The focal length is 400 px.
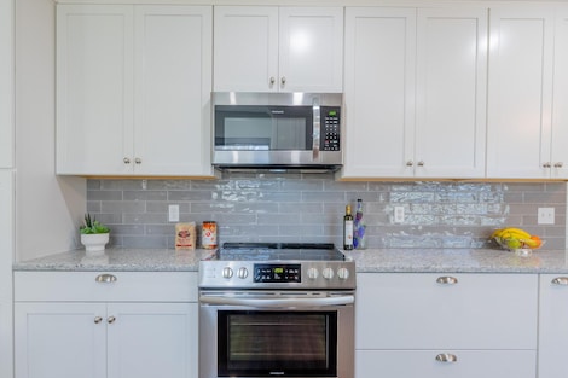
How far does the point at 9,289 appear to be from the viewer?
1.83 m

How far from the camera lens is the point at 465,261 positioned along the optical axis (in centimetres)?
209

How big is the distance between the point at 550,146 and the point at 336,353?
5.48ft

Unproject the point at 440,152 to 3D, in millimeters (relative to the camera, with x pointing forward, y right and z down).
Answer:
(2295, 878, -201)

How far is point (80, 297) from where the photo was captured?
1.86 meters

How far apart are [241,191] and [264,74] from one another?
739 millimetres

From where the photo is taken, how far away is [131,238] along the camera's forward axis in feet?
8.24

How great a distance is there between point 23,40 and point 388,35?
1.90 meters

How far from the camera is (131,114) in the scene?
7.29ft

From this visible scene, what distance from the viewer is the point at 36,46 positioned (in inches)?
81.2

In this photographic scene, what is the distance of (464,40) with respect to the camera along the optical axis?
2.30 metres

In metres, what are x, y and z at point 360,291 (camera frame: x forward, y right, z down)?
(1.92, 0.37, 0.50)

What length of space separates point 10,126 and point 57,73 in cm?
48

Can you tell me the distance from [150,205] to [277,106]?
1051 millimetres

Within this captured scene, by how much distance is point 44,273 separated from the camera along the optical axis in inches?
72.9

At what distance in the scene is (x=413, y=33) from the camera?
2.28m

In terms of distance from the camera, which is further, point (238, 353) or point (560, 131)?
point (560, 131)

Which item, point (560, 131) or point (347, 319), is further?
point (560, 131)

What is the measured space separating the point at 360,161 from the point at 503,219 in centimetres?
110

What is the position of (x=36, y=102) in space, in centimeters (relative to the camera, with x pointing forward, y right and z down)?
(205, -129, -45)

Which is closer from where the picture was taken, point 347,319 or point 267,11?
point 347,319
